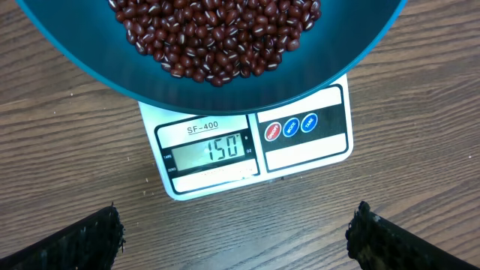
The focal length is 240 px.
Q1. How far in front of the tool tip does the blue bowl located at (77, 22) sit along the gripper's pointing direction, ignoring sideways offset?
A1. roughly 4.9 centimetres

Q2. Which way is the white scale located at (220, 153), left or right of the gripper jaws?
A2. left

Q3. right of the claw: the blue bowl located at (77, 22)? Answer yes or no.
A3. no

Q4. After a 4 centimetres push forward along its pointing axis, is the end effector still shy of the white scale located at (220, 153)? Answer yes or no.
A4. yes

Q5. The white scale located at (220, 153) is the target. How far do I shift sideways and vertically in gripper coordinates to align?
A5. left 1.5 centimetres; down 2.1 centimetres

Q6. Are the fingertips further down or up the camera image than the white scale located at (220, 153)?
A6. down

